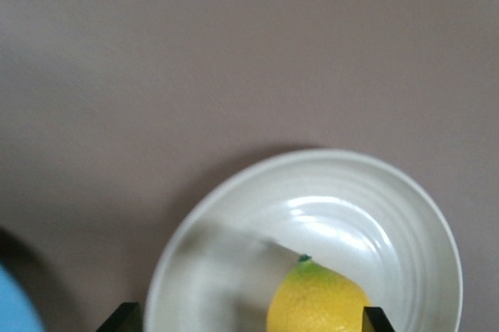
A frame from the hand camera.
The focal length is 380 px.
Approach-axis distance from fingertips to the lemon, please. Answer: The lemon: 15 millimeters.
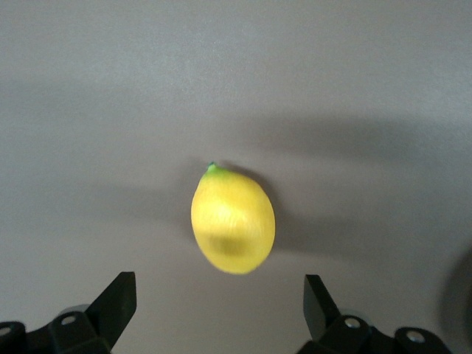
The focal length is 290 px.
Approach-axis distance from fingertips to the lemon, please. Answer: The lemon: 41 millimeters.
